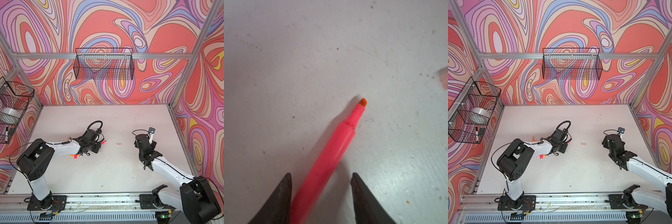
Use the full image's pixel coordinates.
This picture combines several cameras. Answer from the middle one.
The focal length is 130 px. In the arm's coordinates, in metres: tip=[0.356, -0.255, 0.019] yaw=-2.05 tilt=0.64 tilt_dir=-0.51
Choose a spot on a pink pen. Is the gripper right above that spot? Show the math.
Pink pen: at (327, 155)
Going straight down, the gripper lands at: (320, 182)
Error right in the picture: about 0.006 m
Error up in the picture: about 0.019 m
Picture right, in the arm's axes = (cos(yaw), sin(yaw)) = (cos(-2.05), sin(-2.05)) = (-0.461, -0.887)
Picture up, in the arm's axes = (-sin(yaw), cos(yaw)) = (0.887, -0.461)
Move = error right * picture right + error up * picture up = 0.006 * (-0.461, -0.887) + 0.019 * (0.887, -0.461) = (0.014, -0.014) m
Goal = tip + move = (0.356, -0.255) + (0.014, -0.014) = (0.370, -0.269) m
Length of the move = sqrt(0.014^2 + (-0.014)^2) = 0.01980 m
Lined up (within 0.02 m)? 0.01980 < 0.02, so yes
